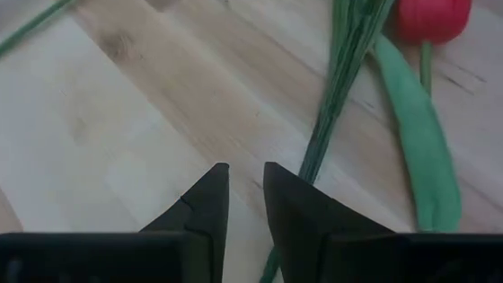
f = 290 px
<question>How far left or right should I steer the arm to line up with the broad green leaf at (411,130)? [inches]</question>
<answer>3.1 in right.</answer>
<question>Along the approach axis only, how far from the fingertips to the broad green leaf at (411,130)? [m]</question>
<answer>About 0.027 m.</answer>
